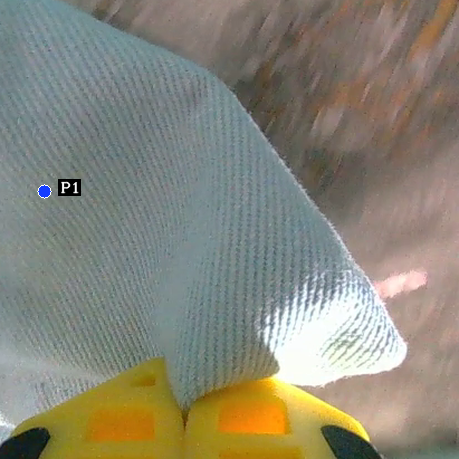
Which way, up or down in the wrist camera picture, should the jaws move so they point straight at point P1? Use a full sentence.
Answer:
In the wrist camera frame, the gripper points at point P1 by going up.
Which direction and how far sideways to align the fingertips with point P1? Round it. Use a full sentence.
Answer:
I need to move sideways to line up with point P1, and the move is 3 centimetres to the left.
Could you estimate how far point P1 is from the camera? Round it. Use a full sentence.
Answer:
Along the camera's viewing axis, point P1 is 10 centimetres out.
